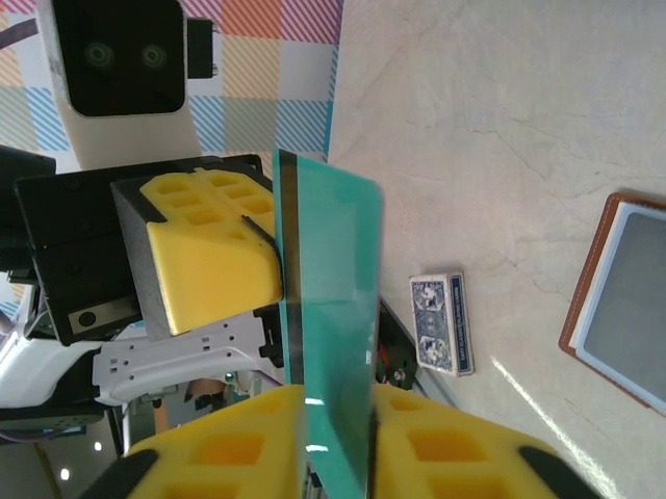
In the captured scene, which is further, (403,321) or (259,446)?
(403,321)

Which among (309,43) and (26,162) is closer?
(26,162)

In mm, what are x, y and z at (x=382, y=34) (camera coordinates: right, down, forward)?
(63, -250, 469)

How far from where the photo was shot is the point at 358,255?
7.4 centimetres

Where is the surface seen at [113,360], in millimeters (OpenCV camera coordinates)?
(-227, 116, 431)

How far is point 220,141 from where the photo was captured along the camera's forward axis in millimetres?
664

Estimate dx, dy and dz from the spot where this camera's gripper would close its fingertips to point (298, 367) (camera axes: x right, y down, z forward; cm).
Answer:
(-0.9, -0.4, 1.5)

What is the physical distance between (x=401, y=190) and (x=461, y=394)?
0.219 metres

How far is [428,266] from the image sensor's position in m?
0.414

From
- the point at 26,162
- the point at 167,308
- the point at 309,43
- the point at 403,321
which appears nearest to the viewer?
the point at 167,308

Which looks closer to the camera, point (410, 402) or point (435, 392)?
point (410, 402)

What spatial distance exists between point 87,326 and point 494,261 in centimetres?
28.0

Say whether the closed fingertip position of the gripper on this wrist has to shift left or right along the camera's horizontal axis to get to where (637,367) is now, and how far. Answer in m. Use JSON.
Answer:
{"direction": "right", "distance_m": 0.160}

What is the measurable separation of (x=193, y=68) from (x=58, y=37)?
0.156 feet

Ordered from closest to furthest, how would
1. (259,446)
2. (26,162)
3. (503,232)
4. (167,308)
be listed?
(259,446) → (167,308) → (26,162) → (503,232)

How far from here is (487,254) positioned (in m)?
0.330

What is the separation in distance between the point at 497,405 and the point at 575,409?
0.076 meters

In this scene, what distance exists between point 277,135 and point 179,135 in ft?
1.787

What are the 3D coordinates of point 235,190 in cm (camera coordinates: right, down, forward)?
(-3.2, -2.1, 14.0)

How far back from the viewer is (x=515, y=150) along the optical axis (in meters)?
0.295

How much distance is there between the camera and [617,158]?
22.5cm

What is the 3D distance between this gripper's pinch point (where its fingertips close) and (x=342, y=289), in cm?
3.0

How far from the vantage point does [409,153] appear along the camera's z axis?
0.433m

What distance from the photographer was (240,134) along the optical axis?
26.32 inches

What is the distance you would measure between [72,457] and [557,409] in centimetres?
355.0

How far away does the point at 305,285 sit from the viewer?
0.096 metres

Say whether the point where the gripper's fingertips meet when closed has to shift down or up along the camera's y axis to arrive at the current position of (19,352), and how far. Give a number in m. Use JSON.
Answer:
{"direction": "down", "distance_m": 0.044}
